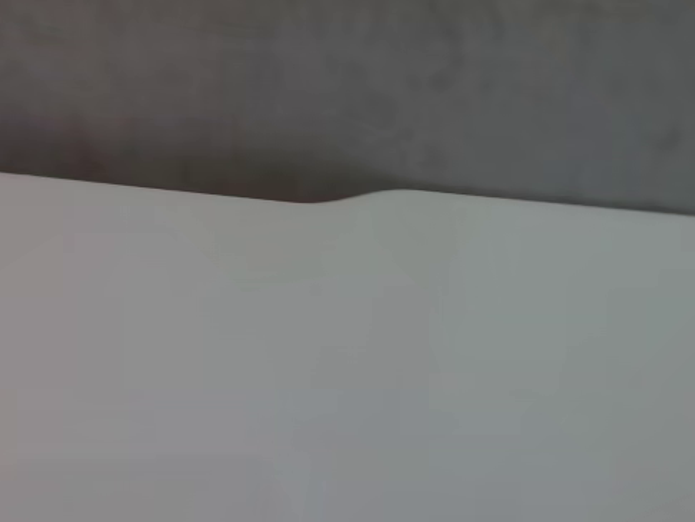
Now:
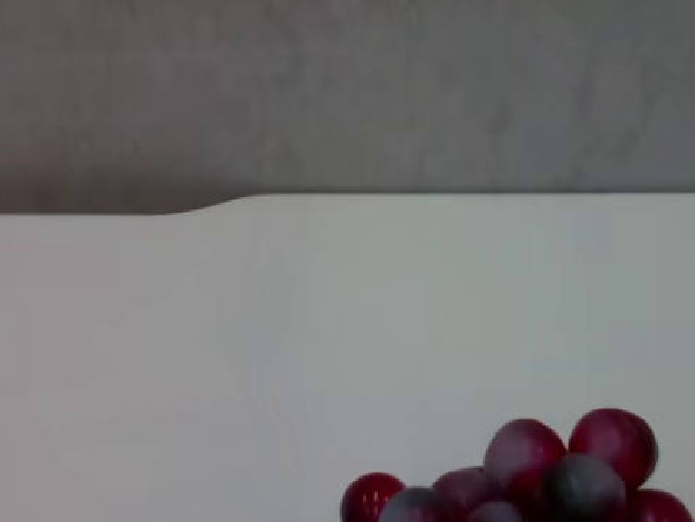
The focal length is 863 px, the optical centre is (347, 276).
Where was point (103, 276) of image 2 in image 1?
[243, 276]
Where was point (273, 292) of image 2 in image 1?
[413, 313]
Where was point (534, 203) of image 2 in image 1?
[690, 231]
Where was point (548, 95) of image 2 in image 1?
out of view
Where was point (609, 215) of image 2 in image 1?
out of view
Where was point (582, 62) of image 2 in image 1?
out of view
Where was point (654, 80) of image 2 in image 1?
out of view
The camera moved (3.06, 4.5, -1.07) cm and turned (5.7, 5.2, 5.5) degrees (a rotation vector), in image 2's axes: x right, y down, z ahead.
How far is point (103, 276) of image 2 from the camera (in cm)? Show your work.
Match in image 1: (243, 276)
Lens distortion: small
With the camera's turn undone = (243, 276) rotated by (-5.7, -5.2, -5.5) degrees = (166, 377)
Shift in y = 377 - 276 = 101 px
Pixels from centre = 377 - 276 = 101 px
Depth = (focal length * move down - pixels from centre * move ahead) / shift = (863 * 4.5 - 101 * (-1.07)) / 101 = (3883.5 - (-108.07)) / 101 = 3991.57 / 101 = 39.5 cm
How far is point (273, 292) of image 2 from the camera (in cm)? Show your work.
Match in image 1: (413, 313)
Lens distortion: small
With the camera's turn undone = (413, 313) rotated by (-5.7, -5.2, -5.5) degrees = (342, 397)
Shift in y = 397 - 292 = 105 px
Pixels from centre = 397 - 276 = 121 px
Depth = (focal length * move down - pixels from centre * move ahead) / shift = (863 * 4.5 - 121 * (-1.07)) / 105 = (3883.5 - (-129.47)) / 105 = 4012.97 / 105 = 38.2 cm
